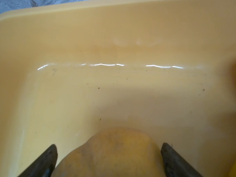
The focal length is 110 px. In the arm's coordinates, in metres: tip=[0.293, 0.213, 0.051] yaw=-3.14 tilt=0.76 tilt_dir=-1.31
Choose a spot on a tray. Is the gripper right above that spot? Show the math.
Tray: at (76, 37)
Going straight down, the gripper lands at: (110, 150)
Gap right in the picture ≈ -0.038 m
Gap up in the picture ≈ 0.103 m
Picture right, in the arm's axes = (cos(yaw), sin(yaw)) = (cos(-3.14), sin(-3.14)) = (-1.000, -0.002)
Picture up, in the arm's axes = (-sin(yaw), cos(yaw)) = (0.002, -1.000)
Move = gap right × picture right + gap up × picture up = -0.038 × (-1.000, -0.002) + 0.103 × (0.002, -1.000) = (0.038, -0.103) m
New position = tip + move = (0.293, 0.213) + (0.038, -0.103) = (0.331, 0.110) m
Length of the move = √(0.038² + (-0.103)²) = 0.110 m
Lined up (within 0.02 m)? 0.110 ≥ 0.02, so no
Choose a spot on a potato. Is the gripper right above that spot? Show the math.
Potato: at (108, 162)
Going straight down, the gripper lands at: (110, 150)
Gap right in the picture ≈ 0.005 m
Gap up in the picture ≈ -0.001 m
Picture right, in the arm's axes = (cos(yaw), sin(yaw)) = (cos(-3.14), sin(-3.14)) = (-1.000, -0.002)
Picture up, in the arm's axes = (-sin(yaw), cos(yaw)) = (0.002, -1.000)
Move = gap right × picture right + gap up × picture up = 0.005 × (-1.000, -0.002) + (-0.001) × (0.002, -1.000) = (-0.005, 0.001) m
New position = tip + move = (0.293, 0.213) + (-0.005, 0.001) = (0.288, 0.214) m
Length of the move = √((-0.005)² + 0.001²) = 0.005 m
Lined up (within 0.02 m)? 0.005 < 0.02, so yes
